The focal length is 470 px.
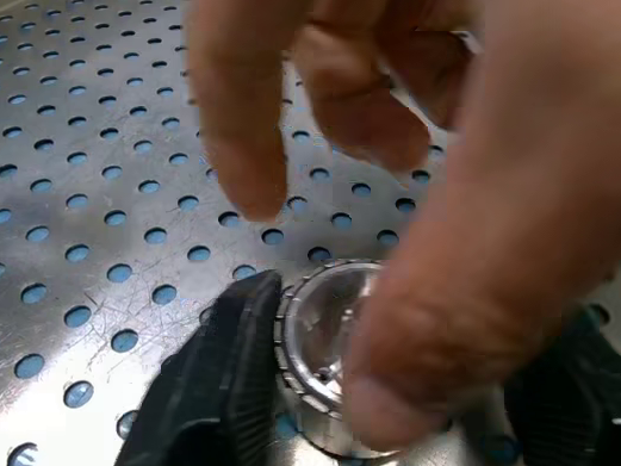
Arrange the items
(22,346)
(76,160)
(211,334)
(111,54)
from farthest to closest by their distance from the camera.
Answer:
(111,54) → (76,160) → (22,346) → (211,334)

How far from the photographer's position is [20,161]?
16.2cm

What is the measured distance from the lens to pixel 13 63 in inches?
8.03

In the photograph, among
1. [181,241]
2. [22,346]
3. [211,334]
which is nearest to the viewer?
[211,334]

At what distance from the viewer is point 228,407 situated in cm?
6.3

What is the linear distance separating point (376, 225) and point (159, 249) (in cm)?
6.4

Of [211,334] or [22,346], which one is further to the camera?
[22,346]

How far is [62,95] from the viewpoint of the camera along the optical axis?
0.19 metres

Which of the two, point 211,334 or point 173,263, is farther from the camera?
point 173,263

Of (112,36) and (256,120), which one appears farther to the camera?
(112,36)

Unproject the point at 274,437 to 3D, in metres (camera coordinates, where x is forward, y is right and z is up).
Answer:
(0.100, -0.008, -0.044)

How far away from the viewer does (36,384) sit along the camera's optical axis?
0.358 feet

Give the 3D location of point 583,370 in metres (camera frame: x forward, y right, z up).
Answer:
(0.064, 0.039, -0.019)

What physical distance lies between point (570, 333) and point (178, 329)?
88 millimetres

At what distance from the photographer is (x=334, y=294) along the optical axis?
0.10 m

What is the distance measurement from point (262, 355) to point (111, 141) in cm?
12.0

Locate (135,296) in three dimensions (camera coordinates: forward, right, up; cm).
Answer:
(12.5, -4.6, -1.7)

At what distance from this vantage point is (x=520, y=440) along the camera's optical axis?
0.08 m

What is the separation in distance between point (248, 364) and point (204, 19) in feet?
0.19

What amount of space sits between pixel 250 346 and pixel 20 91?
0.17 metres

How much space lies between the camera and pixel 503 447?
0.312 feet

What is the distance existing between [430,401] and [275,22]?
63 mm

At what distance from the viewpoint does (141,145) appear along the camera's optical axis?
0.17 meters
